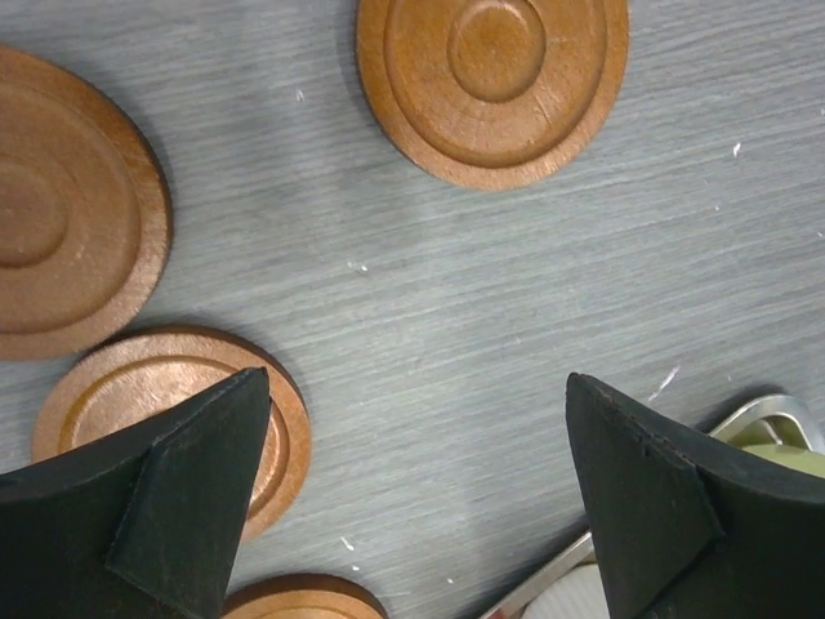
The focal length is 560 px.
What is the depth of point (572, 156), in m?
0.232
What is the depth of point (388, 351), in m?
0.254
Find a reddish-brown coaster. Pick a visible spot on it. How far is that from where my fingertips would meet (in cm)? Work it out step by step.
Where the fingertips would meet: pixel (415, 380), depth ≈ 14.9 cm
Reddish-brown coaster: pixel (25, 200), depth ≈ 19.6 cm
Forward = object depth - fingertip depth = 19.6 - 14.9 = 4.7 cm
Right of the fingertips ≈ -14.0 cm
Down from the fingertips ≈ -5.8 cm
Distance = sqrt(forward^2 + right^2 + down^2) = sqrt(4.7^2 + (-14.0)^2 + (-5.8)^2) = 15.9 cm
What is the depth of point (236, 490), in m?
0.124
